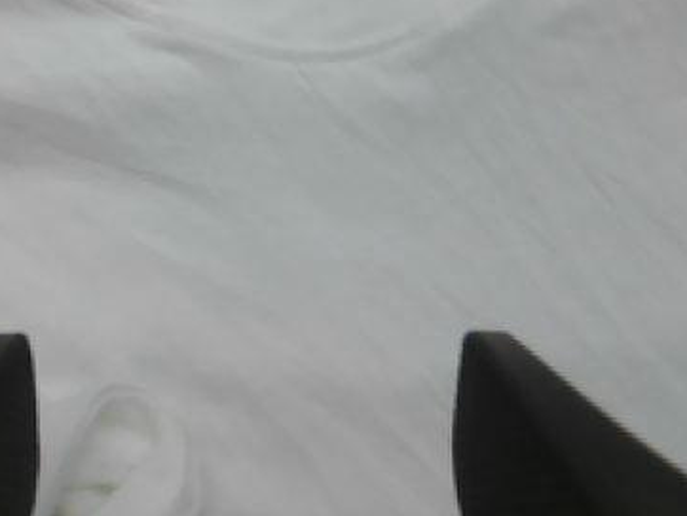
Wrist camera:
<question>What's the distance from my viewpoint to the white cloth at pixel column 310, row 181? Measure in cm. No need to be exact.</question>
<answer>26</answer>
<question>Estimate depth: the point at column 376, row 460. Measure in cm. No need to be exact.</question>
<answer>26</answer>
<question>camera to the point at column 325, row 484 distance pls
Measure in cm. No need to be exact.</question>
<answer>25</answer>
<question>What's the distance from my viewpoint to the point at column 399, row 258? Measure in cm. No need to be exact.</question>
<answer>26</answer>
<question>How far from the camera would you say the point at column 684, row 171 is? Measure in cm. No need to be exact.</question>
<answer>28</answer>
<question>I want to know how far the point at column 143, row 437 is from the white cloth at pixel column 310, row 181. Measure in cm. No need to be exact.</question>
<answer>8</answer>
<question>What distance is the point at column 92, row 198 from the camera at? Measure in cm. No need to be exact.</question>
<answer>24</answer>
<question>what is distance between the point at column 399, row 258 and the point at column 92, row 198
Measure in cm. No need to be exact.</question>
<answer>9</answer>
